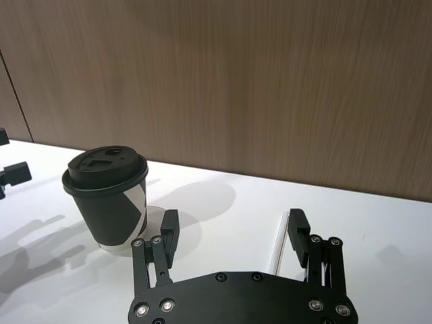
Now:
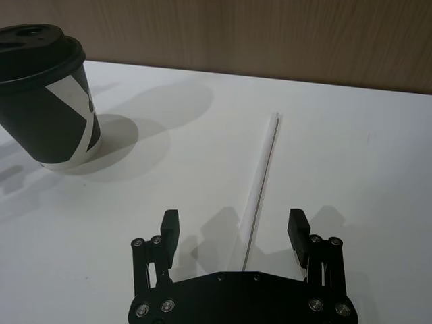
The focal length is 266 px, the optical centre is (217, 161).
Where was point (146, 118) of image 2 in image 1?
[182, 211]
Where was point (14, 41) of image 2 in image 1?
[106, 160]
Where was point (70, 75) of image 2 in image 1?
[138, 184]
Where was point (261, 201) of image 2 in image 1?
hidden
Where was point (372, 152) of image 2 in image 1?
[367, 248]
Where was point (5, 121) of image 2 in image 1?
[88, 213]
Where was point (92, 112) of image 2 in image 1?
[145, 207]
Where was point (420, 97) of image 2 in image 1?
[407, 201]
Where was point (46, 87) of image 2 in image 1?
[123, 192]
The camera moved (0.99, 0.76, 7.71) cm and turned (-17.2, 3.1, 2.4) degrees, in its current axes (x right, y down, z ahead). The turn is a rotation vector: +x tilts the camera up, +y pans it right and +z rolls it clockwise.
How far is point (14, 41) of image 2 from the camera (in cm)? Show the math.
Same point in image 1: (106, 160)
Lens distortion: small
With the camera's turn undone = (106, 160) rotated by (17.2, -3.1, -2.4) degrees = (81, 82)
Parallax in x = 81 − 14 = 67 px
Pixels from centre = 81 − 217 = -136 px
Depth = (focal length × move right − pixels from centre × move ahead) / parallax = (266 × 0.99 − (-136) × 7.71) / 67 = (263.34 − (-1048.56)) / 67 = 1311.9 / 67 = 19.6 cm
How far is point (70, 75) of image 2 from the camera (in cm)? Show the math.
Same point in image 1: (138, 184)
Lens distortion: small
With the camera's turn undone = (138, 184) rotated by (17.2, -3.1, -2.4) degrees = (120, 107)
Parallax in x = 120 − 70 = 50 px
Pixels from centre = 120 − 217 = -97 px
Depth = (focal length × move right − pixels from centre × move ahead) / parallax = (266 × 0.99 − (-97) × 7.71) / 50 = (263.34 − (-747.87)) / 50 = 1011.21 / 50 = 20.2 cm
